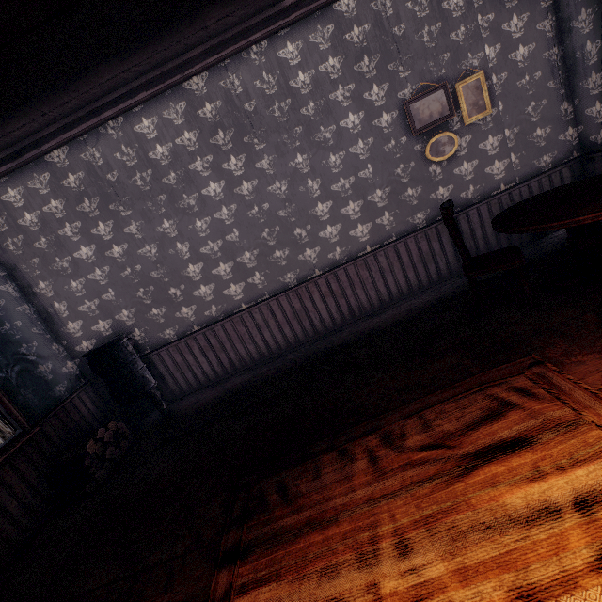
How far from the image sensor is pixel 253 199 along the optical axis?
4.07 meters

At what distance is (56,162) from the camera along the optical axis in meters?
3.86

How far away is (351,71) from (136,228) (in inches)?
135

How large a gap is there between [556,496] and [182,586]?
2215mm

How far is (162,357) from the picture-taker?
180 inches

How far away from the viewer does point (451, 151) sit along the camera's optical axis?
398 centimetres

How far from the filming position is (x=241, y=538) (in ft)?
6.56

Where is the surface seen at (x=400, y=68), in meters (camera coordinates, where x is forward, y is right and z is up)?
(3.74, 1.23, 2.89)

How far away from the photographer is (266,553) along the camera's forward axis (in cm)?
183

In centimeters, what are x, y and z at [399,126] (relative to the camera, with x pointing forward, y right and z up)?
(391, 128, 227)

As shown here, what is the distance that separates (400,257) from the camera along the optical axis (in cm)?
432

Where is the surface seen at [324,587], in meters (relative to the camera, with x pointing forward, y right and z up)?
(1.53, 0.12, -1.46)

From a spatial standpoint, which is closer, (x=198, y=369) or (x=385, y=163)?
(x=385, y=163)

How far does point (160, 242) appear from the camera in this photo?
417 centimetres

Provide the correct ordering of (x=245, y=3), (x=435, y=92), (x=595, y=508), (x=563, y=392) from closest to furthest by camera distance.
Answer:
(x=595, y=508), (x=563, y=392), (x=245, y=3), (x=435, y=92)

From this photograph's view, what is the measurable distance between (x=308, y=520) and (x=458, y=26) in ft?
17.6

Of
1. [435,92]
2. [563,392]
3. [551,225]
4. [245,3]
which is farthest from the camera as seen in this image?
[435,92]

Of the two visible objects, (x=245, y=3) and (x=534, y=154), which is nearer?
(x=245, y=3)

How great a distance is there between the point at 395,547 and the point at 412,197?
12.8 ft

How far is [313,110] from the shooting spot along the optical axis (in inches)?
150

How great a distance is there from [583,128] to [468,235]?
1.89 m

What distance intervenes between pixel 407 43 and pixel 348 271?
286 centimetres
